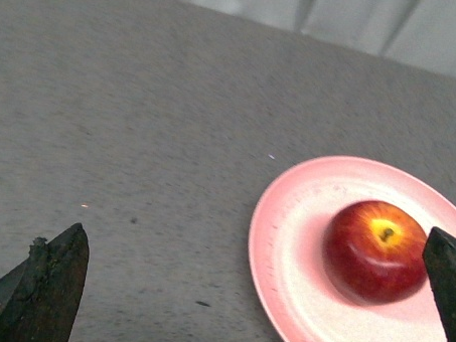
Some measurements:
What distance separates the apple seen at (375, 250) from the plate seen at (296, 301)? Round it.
8cm
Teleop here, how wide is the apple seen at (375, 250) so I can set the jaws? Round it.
8cm
